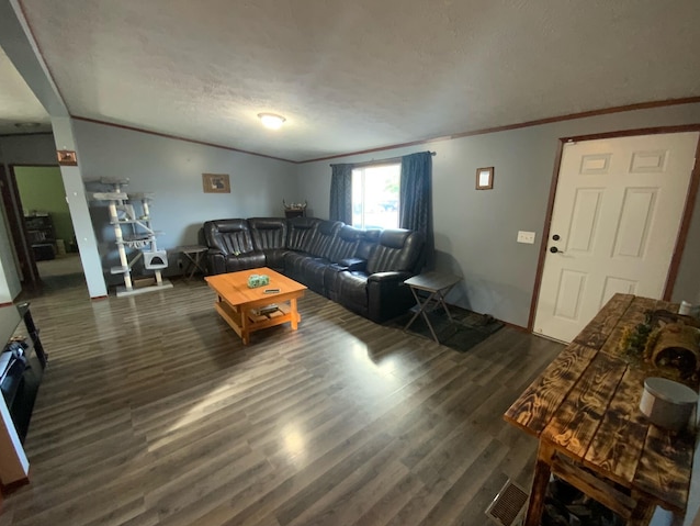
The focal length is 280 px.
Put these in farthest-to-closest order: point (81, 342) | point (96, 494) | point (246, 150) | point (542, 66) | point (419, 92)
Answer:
point (246, 150), point (81, 342), point (419, 92), point (542, 66), point (96, 494)

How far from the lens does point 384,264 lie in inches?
145

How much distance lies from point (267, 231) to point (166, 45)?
3526 millimetres

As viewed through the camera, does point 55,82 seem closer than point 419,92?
No

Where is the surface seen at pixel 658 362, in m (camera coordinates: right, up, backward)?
(1.21, -0.39, -1.09)

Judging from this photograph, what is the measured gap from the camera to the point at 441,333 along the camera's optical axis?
2.91 m

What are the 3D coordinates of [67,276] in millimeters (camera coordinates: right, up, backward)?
(-5094, -238, -5054)

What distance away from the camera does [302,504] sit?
1.30 metres

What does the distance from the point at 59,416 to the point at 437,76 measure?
3.38m

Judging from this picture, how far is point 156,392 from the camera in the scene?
2023mm

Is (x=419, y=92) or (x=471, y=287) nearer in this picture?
(x=419, y=92)

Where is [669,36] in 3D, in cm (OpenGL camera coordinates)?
(156, 110, -137)

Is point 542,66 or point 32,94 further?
point 32,94

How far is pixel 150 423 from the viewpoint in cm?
176

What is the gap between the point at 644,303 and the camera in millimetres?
1838

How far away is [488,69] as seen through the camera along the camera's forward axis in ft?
5.98

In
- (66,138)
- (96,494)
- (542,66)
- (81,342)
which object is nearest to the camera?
(96,494)

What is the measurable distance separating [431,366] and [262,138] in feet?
13.2

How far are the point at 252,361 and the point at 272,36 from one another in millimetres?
2369

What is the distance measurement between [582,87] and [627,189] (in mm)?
940

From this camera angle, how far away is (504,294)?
10.2 feet

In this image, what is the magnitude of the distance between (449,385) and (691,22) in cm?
232

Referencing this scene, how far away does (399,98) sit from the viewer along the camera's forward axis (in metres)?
2.41
